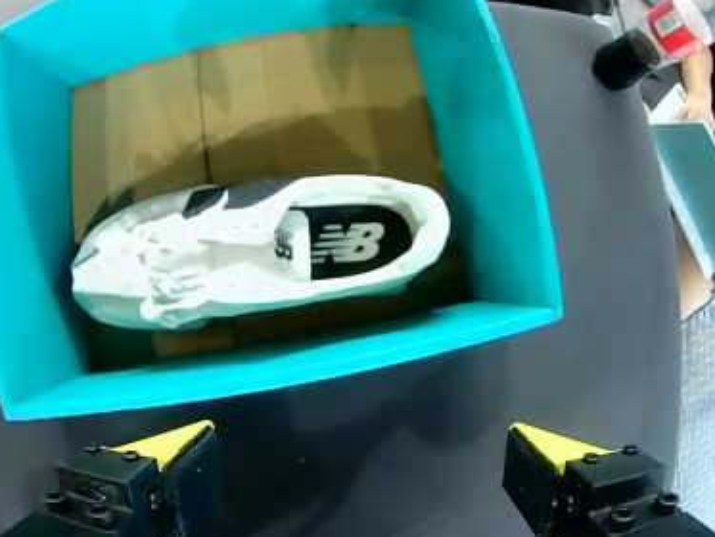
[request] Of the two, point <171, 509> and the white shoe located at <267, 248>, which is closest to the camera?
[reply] Point <171, 509> is closer to the camera.
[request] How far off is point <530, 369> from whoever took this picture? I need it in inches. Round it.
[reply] I'd say 15 inches.
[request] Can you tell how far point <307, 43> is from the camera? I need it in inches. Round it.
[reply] That's 14 inches.
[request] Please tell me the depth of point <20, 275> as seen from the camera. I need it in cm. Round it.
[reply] Roughly 22 centimeters.
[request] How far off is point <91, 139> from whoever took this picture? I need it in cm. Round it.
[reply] Roughly 32 centimeters.
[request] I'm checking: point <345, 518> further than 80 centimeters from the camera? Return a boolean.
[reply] False
